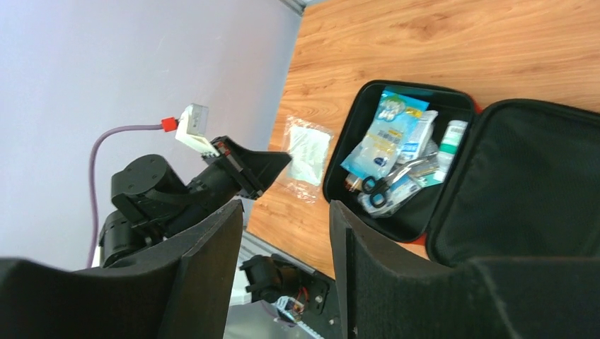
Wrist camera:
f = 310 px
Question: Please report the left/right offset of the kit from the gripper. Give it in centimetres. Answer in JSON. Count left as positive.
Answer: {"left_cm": -28.3}

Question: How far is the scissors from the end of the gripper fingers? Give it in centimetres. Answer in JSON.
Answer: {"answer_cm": 43.6}

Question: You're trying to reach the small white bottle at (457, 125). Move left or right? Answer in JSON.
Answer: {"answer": "right"}

